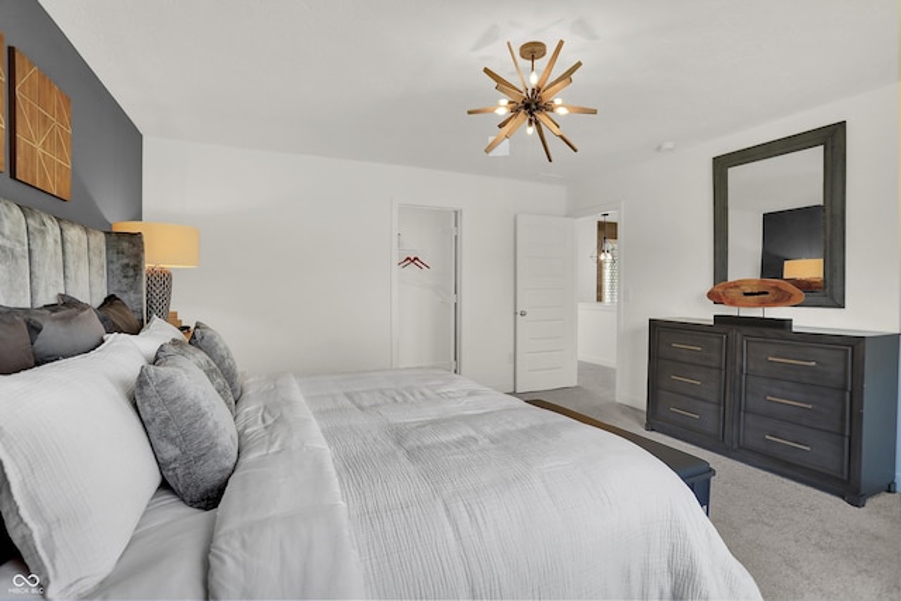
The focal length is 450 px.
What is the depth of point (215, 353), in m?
2.033
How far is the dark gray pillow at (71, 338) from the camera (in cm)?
145.1
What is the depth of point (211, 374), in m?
1.618
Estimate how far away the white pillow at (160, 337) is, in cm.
186.1
